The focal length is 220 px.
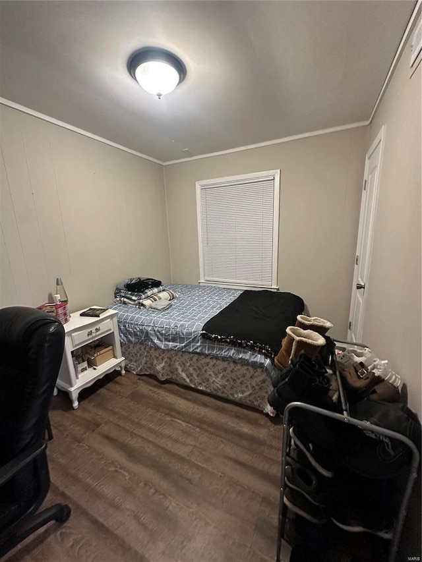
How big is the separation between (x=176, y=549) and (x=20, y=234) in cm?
239

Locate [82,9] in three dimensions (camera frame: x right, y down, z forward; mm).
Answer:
(-616, -1299, 1074)

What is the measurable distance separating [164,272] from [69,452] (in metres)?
2.51

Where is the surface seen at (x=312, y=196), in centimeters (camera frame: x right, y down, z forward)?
(122, -101, 268)

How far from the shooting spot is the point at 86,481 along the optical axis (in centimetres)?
135

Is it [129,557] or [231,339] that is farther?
[231,339]

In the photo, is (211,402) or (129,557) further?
(211,402)

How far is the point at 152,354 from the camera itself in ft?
7.46

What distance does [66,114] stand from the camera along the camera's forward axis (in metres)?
2.01

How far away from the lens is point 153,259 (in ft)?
11.2

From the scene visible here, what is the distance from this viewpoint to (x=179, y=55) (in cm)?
137

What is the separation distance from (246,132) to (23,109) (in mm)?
2044

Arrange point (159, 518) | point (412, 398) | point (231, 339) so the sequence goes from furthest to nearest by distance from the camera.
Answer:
point (231, 339)
point (159, 518)
point (412, 398)

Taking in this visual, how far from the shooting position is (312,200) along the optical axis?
106 inches

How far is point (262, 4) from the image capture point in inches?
42.4

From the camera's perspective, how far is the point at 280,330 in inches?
75.2

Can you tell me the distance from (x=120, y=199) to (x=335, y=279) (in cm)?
284

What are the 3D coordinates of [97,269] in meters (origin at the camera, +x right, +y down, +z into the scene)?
(-1.31, -0.13, 2.61)

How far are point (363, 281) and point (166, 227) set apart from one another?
278 cm

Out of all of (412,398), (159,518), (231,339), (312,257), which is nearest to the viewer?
(412,398)

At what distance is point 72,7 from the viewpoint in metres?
1.07

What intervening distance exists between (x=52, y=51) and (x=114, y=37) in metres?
0.41

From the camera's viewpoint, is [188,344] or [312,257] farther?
[312,257]
